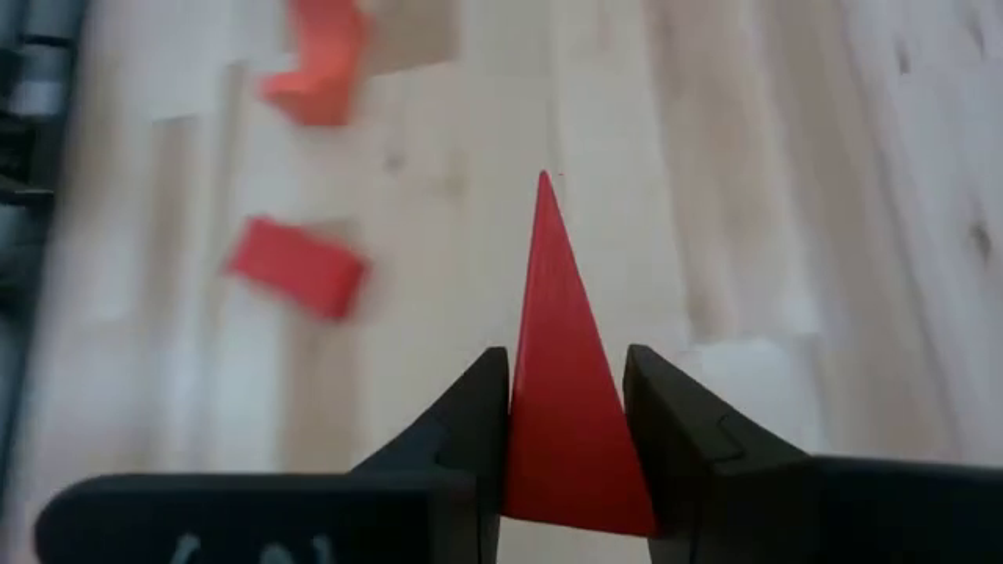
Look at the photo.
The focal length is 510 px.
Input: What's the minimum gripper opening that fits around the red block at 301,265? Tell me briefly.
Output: The red block at 301,265 is roughly 0.028 meters across.
